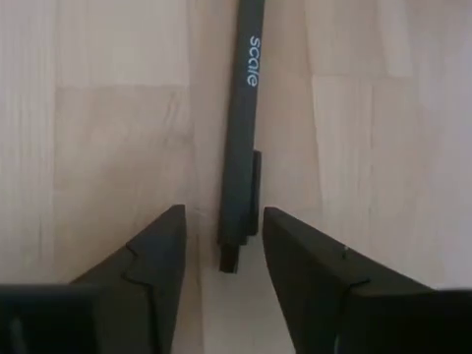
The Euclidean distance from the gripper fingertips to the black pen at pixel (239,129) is 3.5 cm.
